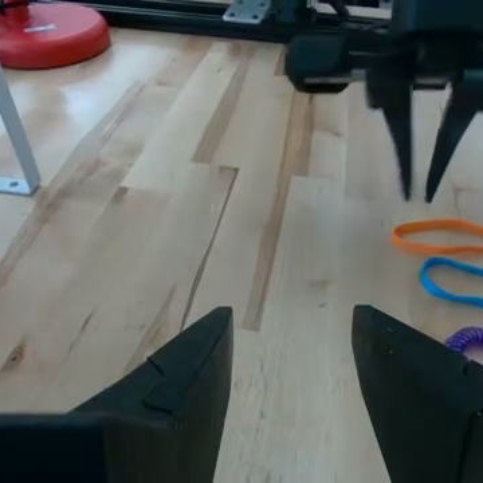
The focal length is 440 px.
the purple coil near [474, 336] up/down from approach axis (gripper frame) (m; use signs: + is up): -0.079
the purple coil L-R distance from jaws (m; count right as positive): +0.115
forward gripper travel left to the purple coil (m): 0.121
